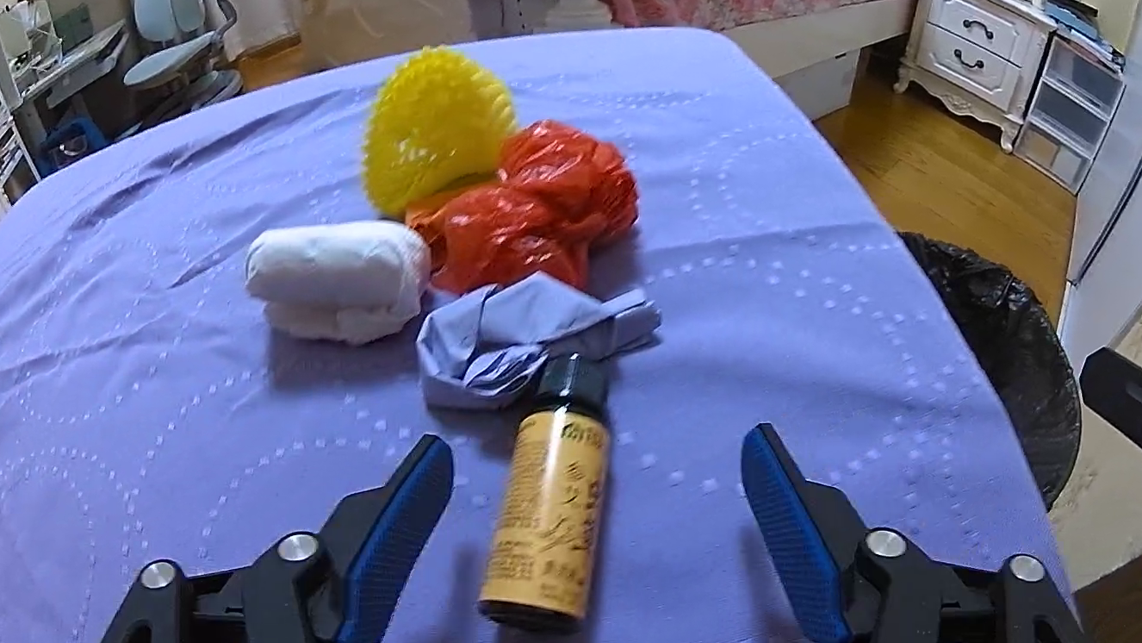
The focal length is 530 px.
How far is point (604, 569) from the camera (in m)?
0.119
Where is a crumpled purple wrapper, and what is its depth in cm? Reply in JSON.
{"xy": [516, 336], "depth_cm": 14.7}
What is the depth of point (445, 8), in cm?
87.9
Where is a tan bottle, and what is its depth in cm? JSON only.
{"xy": [552, 526], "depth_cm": 10.7}
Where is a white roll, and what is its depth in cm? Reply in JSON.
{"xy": [335, 280], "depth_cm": 14.9}
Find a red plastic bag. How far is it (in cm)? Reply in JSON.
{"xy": [546, 211], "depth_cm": 16.2}
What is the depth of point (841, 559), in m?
0.070
